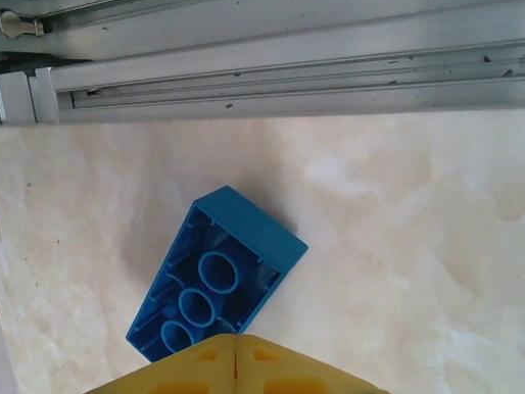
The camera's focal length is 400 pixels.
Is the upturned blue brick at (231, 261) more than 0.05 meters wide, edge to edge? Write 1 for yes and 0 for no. 0
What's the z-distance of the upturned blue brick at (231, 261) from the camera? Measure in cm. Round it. 11 centimeters.
